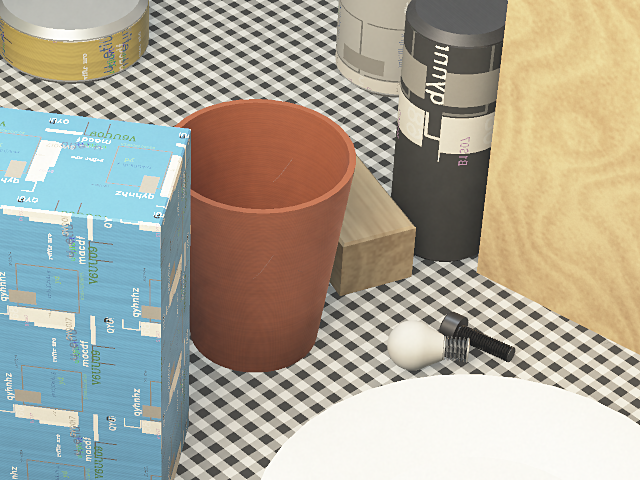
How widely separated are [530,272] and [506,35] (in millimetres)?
127

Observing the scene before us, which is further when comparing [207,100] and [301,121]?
[207,100]

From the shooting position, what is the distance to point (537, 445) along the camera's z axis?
3.110ft

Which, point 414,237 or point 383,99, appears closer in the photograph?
point 414,237

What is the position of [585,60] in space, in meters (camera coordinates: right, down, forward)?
(0.118, -0.080, 0.945)

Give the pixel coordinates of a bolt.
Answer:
(478, 340)

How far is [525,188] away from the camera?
100.6cm

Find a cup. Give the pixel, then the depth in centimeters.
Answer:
(263, 251), 93.2 centimeters

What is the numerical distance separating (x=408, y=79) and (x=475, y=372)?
14.1cm

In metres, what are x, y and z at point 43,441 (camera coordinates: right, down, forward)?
(-0.115, 0.084, 0.885)

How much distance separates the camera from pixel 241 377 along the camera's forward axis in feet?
3.236

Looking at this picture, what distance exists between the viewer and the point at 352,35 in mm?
1155

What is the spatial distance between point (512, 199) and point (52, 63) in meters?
0.286

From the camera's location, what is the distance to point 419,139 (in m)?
1.016

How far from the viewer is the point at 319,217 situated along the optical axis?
931 mm

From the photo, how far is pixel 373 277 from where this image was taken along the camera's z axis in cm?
103.6

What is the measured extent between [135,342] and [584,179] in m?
0.247

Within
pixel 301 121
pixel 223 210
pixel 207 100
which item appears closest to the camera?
pixel 223 210

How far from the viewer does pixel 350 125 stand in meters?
1.149
